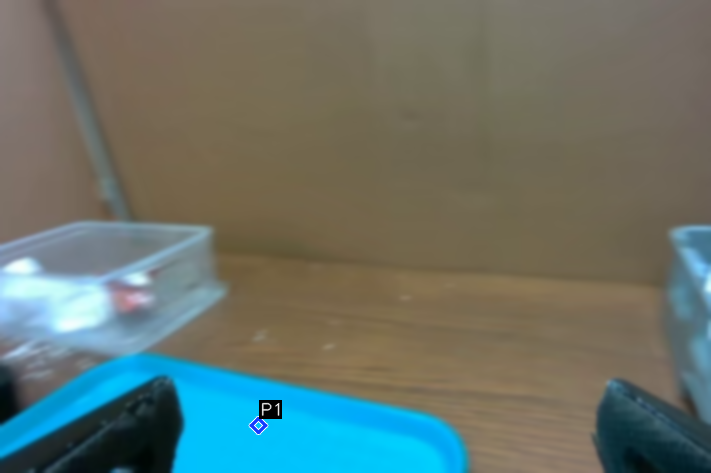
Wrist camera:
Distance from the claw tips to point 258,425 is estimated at 13.7 inches.
